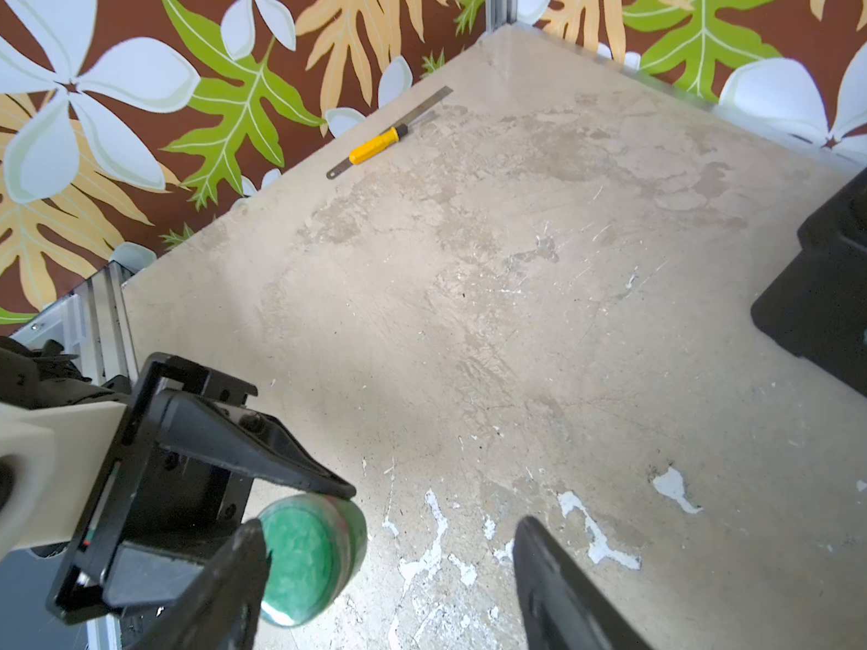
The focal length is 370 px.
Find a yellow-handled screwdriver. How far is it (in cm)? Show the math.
Location: (369, 149)
Endpoints: (328, 178), (445, 97)
Size in pixels = sqrt((445 - 328)^2 + (178 - 97)^2) = 142 px
True size ≈ 20.7 cm
Distance from the camera = focal length * true size / size in pixels = 370 * 20.7 / 142 = 53.9 cm
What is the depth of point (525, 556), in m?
0.083
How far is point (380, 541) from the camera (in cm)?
30.6
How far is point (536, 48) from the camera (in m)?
0.547
